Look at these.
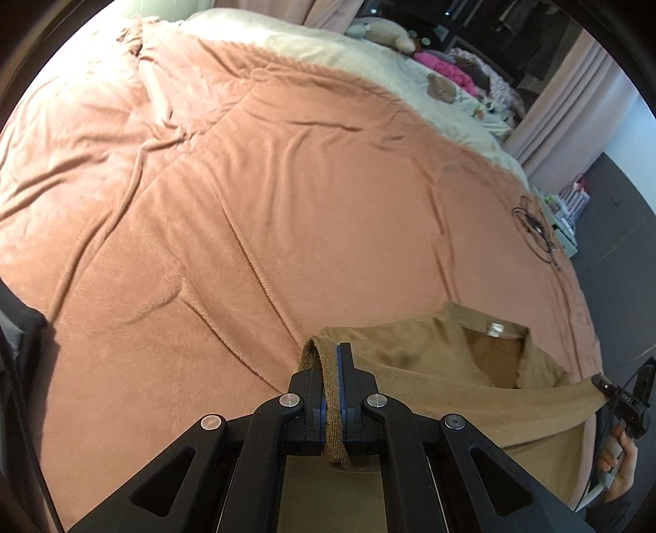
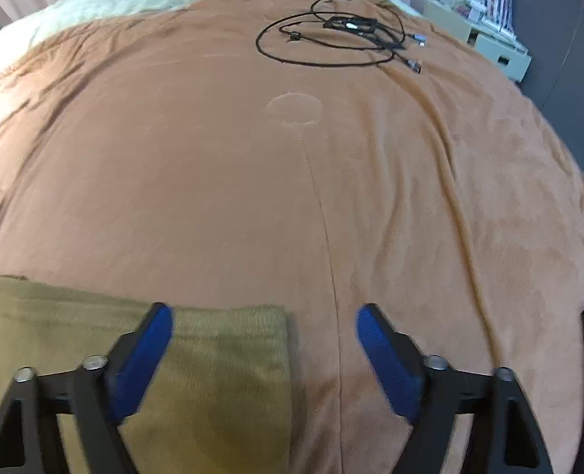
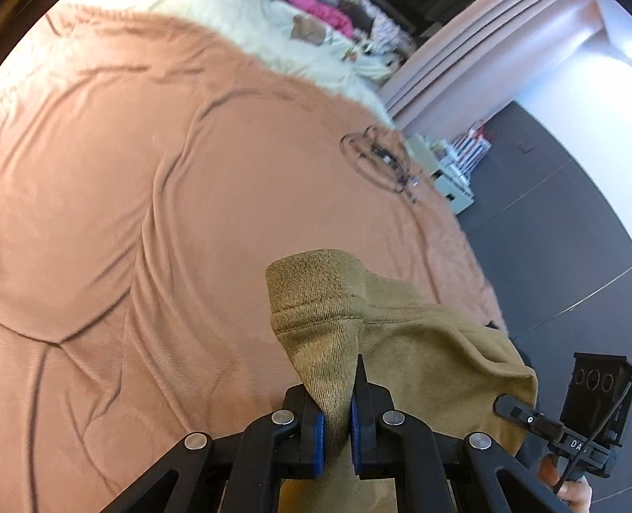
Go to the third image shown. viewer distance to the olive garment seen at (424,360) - 14.1 centimeters
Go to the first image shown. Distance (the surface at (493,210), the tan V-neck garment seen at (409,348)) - 48.7 centimeters
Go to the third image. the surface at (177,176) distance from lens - 30.1 centimeters
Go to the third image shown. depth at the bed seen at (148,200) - 26.0 centimeters
